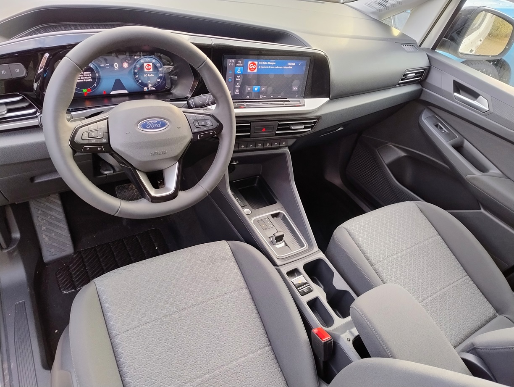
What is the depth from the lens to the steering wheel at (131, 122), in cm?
72.6
